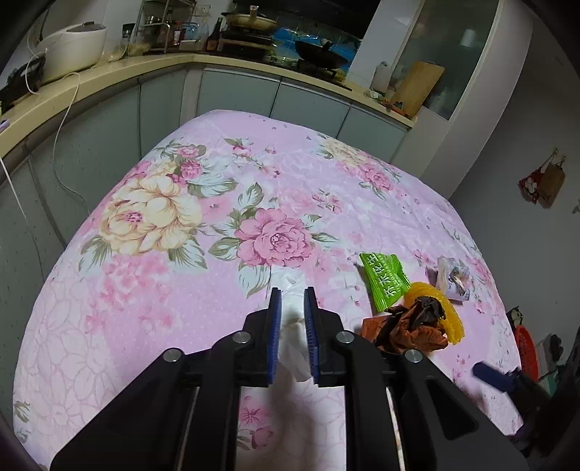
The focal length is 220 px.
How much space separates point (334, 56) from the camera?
862mm

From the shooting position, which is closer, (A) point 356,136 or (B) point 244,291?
(B) point 244,291

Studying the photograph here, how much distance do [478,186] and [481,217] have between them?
330 millimetres

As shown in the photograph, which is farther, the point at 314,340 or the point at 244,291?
the point at 244,291

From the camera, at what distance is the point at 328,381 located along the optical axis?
64 millimetres

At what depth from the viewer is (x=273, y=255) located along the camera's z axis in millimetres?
199

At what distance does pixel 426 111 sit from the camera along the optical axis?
0.88 m

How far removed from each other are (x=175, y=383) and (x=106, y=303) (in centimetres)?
11.7

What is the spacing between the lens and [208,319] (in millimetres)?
143

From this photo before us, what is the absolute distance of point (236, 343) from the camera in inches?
2.85

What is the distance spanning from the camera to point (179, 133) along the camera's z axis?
0.28 meters

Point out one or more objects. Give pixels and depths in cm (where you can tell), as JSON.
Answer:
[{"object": "wok", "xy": [320, 54], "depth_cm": 84.2}, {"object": "green snack packet", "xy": [384, 281], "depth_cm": 19.1}, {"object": "kitchen counter", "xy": [108, 78]}, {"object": "floral pink tablecloth", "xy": [152, 297], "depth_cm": 13.6}, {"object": "white rice cooker", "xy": [72, 47]}, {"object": "white tissue", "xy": [293, 344]}]

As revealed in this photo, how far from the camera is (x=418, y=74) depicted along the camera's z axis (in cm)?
87.0

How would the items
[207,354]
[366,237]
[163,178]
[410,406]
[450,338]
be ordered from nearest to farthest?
1. [410,406]
2. [207,354]
3. [450,338]
4. [163,178]
5. [366,237]

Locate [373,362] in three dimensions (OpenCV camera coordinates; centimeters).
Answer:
(2.8, 4.0, 6.2)

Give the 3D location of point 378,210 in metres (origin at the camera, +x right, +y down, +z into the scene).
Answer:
(0.131, -0.045, 0.314)

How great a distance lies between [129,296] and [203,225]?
0.10 m

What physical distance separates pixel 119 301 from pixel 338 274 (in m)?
0.19
